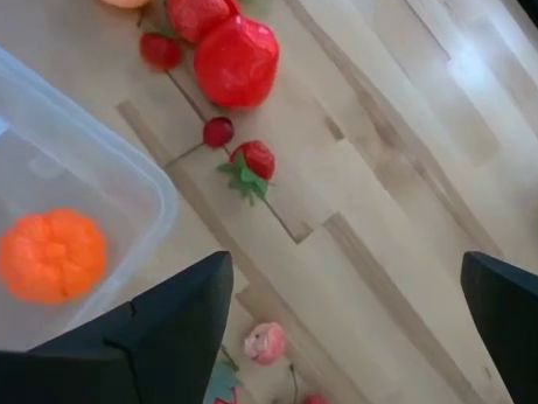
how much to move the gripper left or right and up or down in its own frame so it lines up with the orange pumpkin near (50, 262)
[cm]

15 left, then 4 down

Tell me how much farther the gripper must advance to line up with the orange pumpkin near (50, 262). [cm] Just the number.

8

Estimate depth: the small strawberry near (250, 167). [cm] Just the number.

26

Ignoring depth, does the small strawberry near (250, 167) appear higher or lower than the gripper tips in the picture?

higher

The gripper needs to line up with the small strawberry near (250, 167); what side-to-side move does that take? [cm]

6 left

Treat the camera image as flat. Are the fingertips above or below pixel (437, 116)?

below

